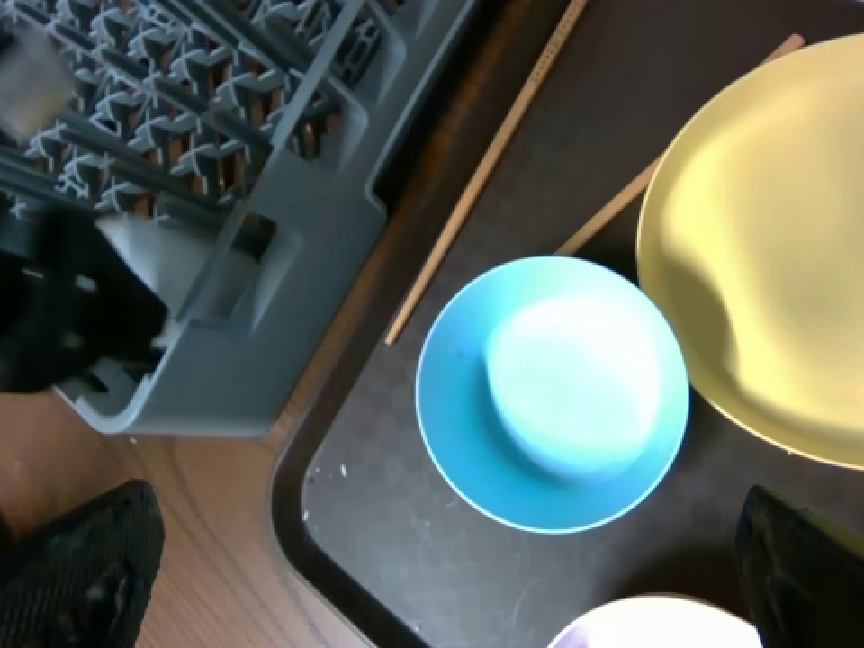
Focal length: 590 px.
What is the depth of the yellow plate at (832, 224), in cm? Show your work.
Physical size ≈ 18.2 cm
Edges: (829, 42), (829, 461)
Apparent size = 461 - 42 = 419 px
Depth = focal length · physical size / apparent size = 590 · 18.2 / 419 = 25.6 cm
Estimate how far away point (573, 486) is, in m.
0.28
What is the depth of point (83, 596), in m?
0.08
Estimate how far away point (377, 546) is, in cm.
32.3
